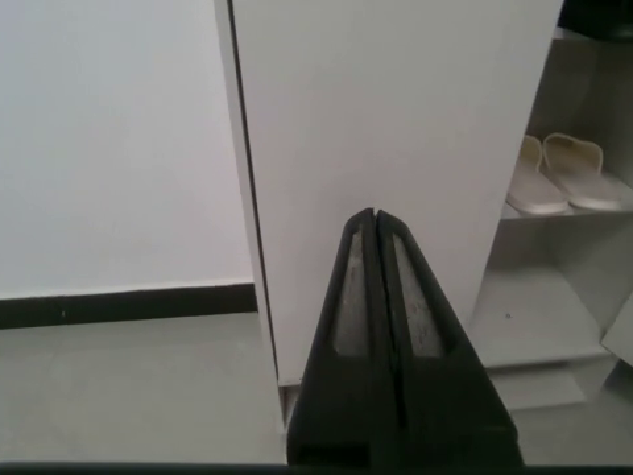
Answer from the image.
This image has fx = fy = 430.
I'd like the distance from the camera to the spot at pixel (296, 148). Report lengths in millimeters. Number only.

335

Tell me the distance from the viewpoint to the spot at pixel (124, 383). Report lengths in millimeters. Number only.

712

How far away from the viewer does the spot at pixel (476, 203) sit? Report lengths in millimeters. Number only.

390

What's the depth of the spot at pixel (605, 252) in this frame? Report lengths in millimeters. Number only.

579

